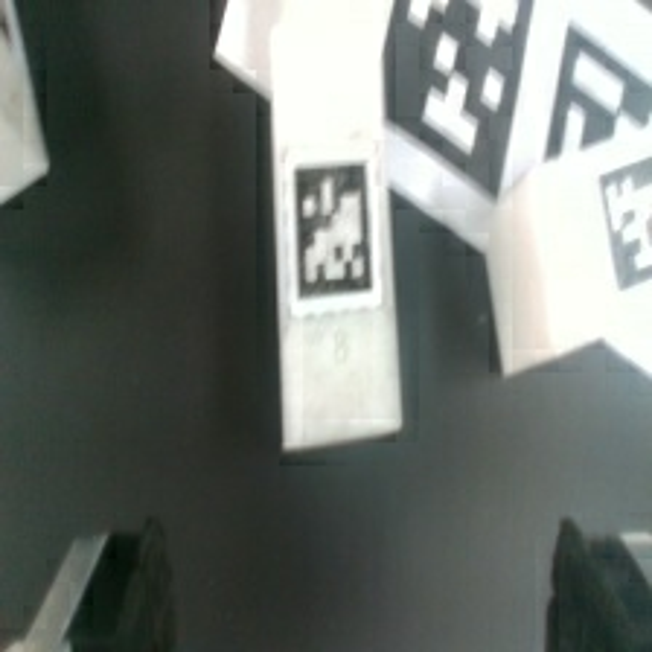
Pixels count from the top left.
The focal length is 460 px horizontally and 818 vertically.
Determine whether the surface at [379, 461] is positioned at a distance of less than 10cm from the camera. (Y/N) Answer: N
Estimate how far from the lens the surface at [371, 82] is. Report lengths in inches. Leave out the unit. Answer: 4.9
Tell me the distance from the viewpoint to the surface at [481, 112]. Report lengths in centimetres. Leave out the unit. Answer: 15.9
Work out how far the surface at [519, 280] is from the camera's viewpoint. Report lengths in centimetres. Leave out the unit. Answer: 13.7
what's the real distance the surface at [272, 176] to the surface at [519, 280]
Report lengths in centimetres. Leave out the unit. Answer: 7.9
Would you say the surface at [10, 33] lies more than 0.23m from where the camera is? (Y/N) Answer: N
